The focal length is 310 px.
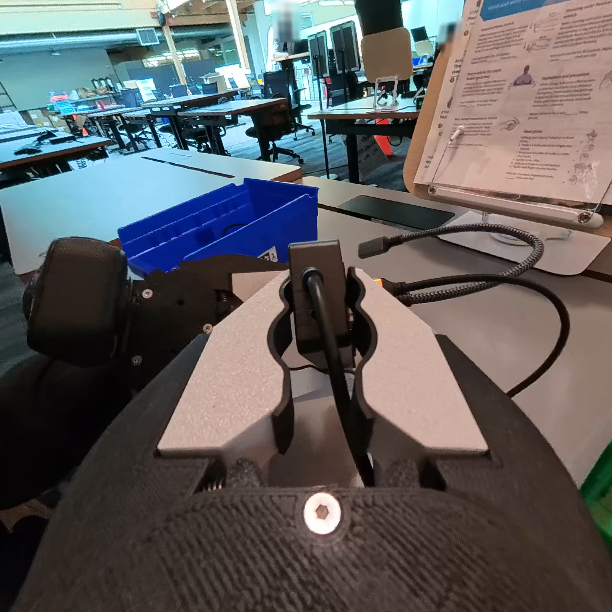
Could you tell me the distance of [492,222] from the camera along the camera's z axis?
54.4cm

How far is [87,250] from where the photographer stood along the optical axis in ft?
0.38

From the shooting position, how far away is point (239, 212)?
26.68 inches

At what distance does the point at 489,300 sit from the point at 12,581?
0.55 metres

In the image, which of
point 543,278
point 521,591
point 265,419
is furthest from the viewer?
point 543,278

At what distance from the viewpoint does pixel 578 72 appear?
33.2cm

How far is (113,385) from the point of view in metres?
0.25

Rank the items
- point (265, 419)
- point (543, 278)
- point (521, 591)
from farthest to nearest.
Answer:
point (543, 278) → point (265, 419) → point (521, 591)

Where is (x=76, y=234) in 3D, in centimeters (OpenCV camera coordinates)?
(-56.4, -17.9, 78.7)

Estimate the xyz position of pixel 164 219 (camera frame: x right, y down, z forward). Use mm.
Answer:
(-257, -159, 573)

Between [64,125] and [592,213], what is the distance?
255.93 inches

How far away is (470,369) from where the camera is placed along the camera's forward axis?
0.261 ft

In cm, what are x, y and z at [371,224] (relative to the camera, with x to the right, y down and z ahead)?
(13.8, -17.2, 63.3)

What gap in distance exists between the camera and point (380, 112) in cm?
180.1

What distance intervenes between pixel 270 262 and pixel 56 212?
1.08 m

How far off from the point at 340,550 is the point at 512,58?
55.2cm

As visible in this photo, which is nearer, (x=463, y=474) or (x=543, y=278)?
(x=463, y=474)

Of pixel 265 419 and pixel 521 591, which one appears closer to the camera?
pixel 521 591

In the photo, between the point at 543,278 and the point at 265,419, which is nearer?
the point at 265,419

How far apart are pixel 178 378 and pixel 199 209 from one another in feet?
1.97

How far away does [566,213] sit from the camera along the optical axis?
33.6 cm

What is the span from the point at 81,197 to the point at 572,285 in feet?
4.46

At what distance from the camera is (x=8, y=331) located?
1935 millimetres
